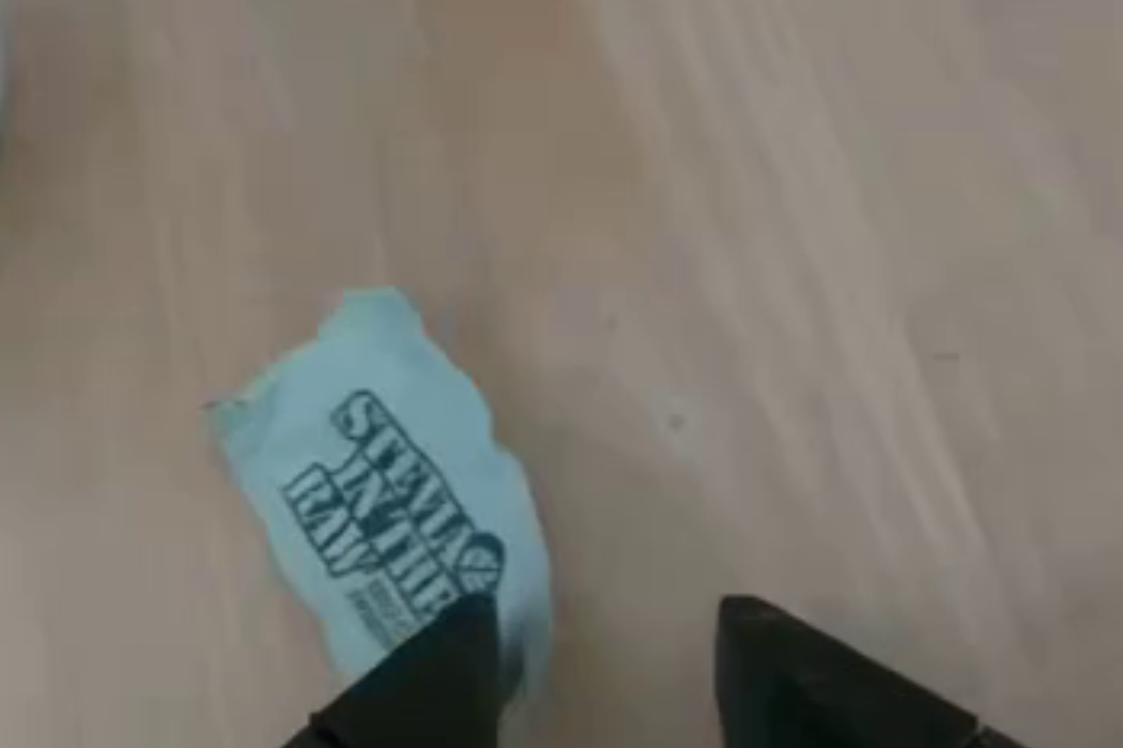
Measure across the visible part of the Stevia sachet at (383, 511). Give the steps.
Physical size ≈ 3.2 cm
Endpoints: (281, 568), (503, 447)
Size in pixels = √((503 − 281)² + (568 − 447)²) = 253 px
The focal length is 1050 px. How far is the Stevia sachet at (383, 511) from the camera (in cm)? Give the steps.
Depth = focal length × physical size / size in pixels = 1050 × 3.2 / 253 = 13.3 cm
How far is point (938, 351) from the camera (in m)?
0.117
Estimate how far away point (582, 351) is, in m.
0.129
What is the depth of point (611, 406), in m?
0.126
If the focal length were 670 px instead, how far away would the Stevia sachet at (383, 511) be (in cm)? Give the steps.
Depth = focal length × physical size / size in pixels = 670 × 3.2 / 253 = 8.5 cm
